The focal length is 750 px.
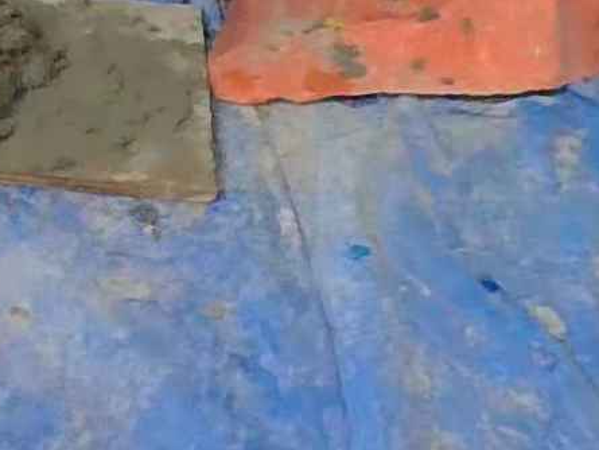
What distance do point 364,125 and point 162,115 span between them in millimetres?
258

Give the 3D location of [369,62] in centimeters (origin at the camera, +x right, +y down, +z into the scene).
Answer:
(9.2, -22.7, 107.9)

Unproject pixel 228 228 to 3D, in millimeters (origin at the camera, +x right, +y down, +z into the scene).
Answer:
(-79, 3, 811)

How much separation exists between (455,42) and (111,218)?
56.7cm

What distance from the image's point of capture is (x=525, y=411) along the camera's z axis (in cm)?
77.5

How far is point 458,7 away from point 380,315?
0.53 meters

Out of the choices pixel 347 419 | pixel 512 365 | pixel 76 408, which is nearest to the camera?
pixel 76 408

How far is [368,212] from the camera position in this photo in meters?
0.88

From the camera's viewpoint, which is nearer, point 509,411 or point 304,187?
point 509,411

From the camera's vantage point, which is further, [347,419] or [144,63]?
[144,63]

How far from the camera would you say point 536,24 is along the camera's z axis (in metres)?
1.09

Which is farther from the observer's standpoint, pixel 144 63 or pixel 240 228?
pixel 144 63

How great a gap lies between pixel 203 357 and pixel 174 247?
0.13 m

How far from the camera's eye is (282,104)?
0.96 m

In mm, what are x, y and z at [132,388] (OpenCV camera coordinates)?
(-151, 148, 664)

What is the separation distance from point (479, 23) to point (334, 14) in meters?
0.20

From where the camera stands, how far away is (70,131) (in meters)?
0.84

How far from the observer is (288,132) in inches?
36.94

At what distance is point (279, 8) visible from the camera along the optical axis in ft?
3.34

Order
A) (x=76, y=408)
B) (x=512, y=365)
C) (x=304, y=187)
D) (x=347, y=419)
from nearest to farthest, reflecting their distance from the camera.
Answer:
1. (x=76, y=408)
2. (x=347, y=419)
3. (x=512, y=365)
4. (x=304, y=187)

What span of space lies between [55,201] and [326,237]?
0.975ft

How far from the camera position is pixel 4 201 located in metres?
0.74

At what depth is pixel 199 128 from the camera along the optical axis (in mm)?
888
